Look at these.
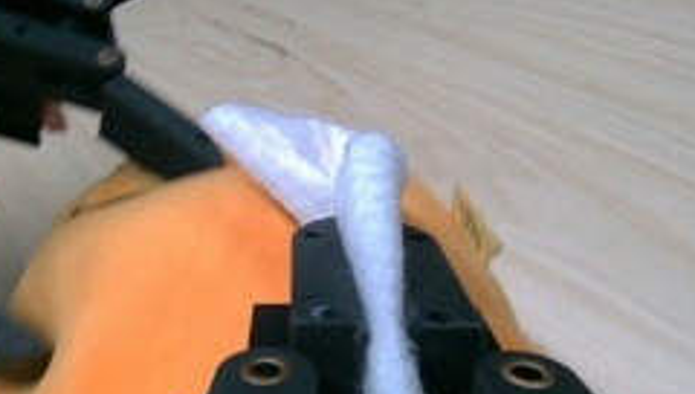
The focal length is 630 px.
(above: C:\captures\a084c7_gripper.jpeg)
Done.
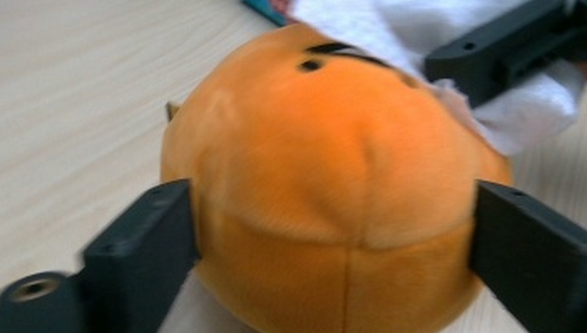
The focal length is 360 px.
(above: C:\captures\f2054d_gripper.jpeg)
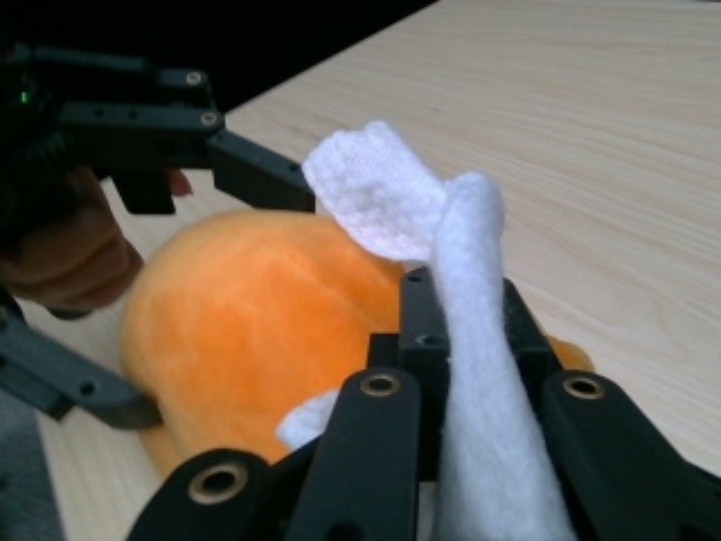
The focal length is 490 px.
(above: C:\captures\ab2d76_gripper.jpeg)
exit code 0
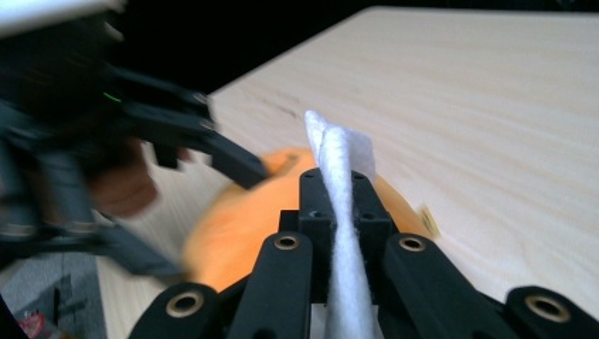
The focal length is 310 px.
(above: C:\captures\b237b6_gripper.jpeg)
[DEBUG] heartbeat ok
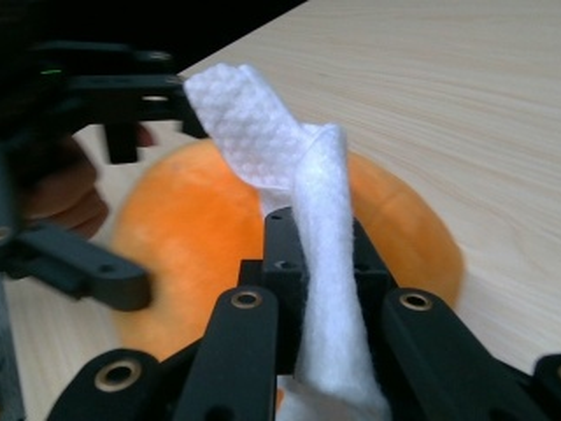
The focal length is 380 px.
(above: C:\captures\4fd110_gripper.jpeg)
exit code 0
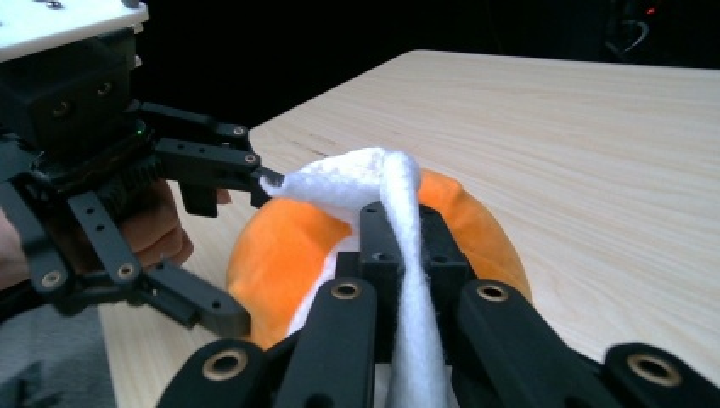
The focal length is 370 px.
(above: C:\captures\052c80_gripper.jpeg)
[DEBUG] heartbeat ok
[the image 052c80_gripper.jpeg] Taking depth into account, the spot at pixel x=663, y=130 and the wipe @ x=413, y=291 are 36.6 cm apart.
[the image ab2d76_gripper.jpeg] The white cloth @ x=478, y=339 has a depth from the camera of 7.5 cm.
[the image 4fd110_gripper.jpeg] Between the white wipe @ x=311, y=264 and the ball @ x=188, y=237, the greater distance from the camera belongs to the ball.
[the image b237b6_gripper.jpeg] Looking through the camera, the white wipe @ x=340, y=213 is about 8.6 cm away.
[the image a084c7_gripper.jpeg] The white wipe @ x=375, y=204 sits 9.8 cm from the camera.
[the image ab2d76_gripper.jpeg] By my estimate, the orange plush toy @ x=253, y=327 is 9.9 cm from the camera.
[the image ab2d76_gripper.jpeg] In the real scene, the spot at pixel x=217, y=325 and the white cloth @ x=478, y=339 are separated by 5.6 cm, point to point.
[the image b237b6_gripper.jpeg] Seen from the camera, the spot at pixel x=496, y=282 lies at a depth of 17.8 cm.
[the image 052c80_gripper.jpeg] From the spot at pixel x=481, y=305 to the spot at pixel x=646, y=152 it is 33.2 cm.
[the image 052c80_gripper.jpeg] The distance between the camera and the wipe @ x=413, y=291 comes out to 7.7 cm.
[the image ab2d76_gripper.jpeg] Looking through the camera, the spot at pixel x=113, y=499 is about 22.4 cm away.
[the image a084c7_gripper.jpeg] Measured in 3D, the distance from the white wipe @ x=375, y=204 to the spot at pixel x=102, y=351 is 5.3 cm.
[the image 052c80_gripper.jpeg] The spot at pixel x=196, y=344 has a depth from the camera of 25.7 cm.
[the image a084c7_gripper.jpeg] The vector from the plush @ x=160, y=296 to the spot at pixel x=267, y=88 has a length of 24.6 cm.
